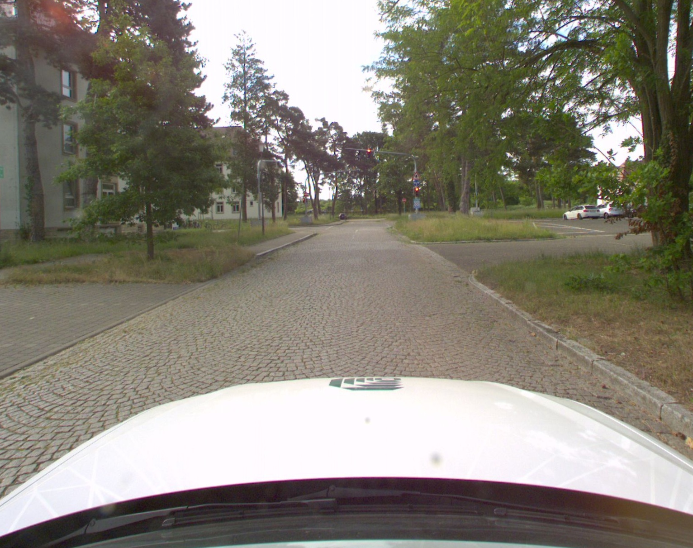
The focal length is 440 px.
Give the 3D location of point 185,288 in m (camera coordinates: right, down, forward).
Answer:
(-3.62, 0.28, 10.20)

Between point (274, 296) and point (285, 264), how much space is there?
5.12 m

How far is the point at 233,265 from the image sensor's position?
13.0m

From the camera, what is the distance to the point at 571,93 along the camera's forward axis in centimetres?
700

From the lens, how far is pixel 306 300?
7721 mm

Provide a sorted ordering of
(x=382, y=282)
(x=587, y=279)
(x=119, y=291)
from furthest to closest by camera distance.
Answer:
(x=119, y=291) → (x=382, y=282) → (x=587, y=279)

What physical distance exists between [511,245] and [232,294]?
1147cm

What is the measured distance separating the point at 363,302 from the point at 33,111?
1691 cm

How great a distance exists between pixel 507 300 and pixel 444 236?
1400 cm

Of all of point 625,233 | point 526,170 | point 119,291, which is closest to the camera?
point 625,233

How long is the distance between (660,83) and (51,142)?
30.3 meters

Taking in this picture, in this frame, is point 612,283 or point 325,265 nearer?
point 612,283

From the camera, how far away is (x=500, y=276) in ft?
27.2

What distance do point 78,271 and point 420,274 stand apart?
8.99 meters

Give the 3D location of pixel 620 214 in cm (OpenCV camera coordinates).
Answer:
(383, -83, 593)

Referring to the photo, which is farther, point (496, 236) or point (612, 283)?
point (496, 236)

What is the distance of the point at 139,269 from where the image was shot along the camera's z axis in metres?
11.6

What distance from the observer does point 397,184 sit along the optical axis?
66.5m

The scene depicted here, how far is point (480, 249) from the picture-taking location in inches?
621

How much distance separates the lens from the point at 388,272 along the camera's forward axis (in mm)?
10842

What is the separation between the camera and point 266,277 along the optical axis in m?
11.1

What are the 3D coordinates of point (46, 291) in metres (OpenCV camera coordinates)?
(-6.62, 0.33, 10.09)

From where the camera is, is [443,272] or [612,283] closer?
[612,283]
